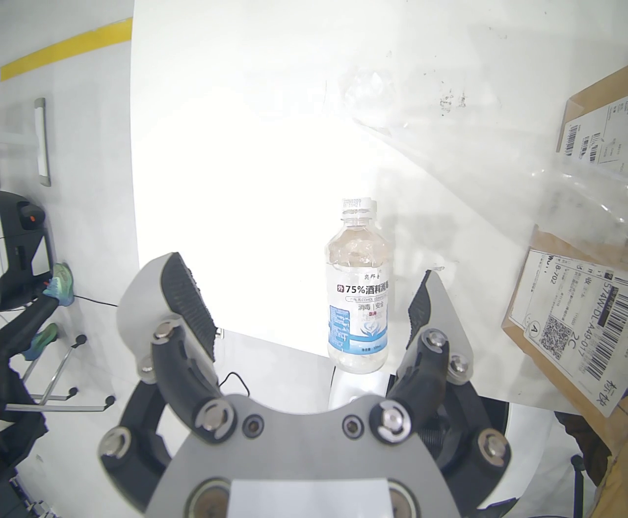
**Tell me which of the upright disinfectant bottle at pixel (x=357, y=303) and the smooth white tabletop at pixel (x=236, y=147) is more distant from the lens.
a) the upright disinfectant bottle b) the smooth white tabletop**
b) the smooth white tabletop

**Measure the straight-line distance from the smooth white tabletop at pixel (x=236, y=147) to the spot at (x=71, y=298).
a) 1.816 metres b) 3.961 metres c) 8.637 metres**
a) 1.816 metres

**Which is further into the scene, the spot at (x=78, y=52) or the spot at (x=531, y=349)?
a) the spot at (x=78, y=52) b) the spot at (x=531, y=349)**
a) the spot at (x=78, y=52)

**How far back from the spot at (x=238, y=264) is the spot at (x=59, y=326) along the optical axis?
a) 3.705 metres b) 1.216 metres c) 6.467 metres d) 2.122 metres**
b) 1.216 metres

